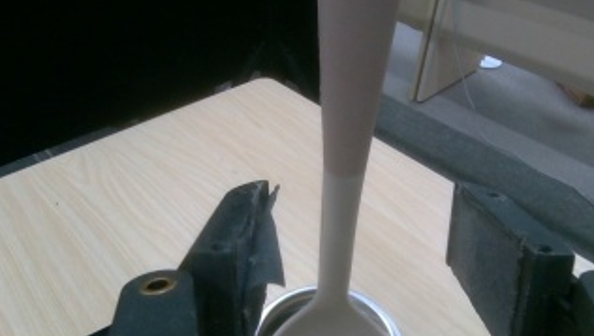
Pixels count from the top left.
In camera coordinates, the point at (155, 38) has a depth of 111.1 centimetres.
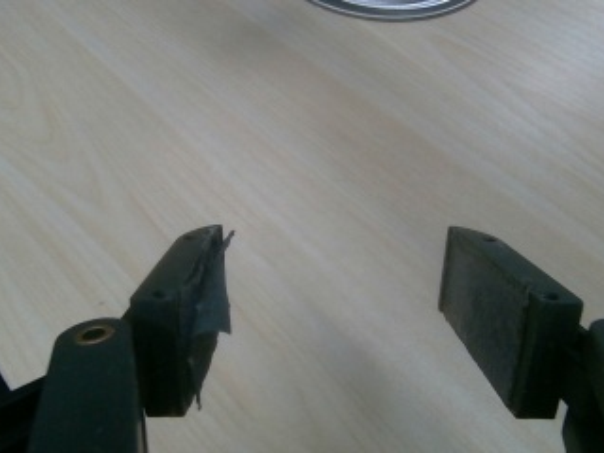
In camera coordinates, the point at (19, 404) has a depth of 6.0 centimetres.
